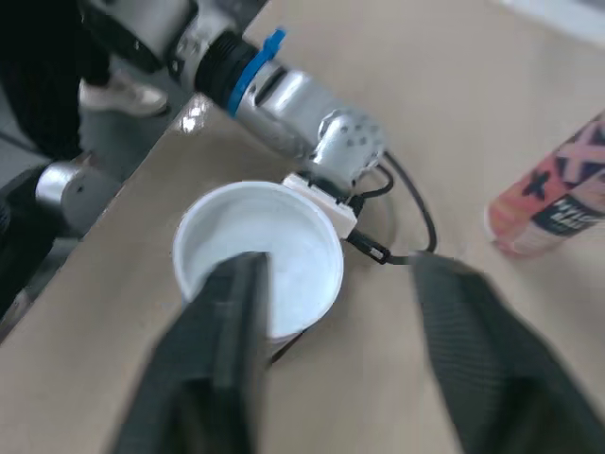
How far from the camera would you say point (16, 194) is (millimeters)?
Close to 369 mm.
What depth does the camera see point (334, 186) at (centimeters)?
Roughly 25.0 cm from the viewpoint.
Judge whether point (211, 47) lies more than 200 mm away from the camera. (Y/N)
Y
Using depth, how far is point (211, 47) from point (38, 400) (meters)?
They're about 0.258 m apart.
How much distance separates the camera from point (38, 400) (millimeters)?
The camera is 228 mm from point (38, 400).
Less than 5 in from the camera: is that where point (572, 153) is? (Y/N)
N
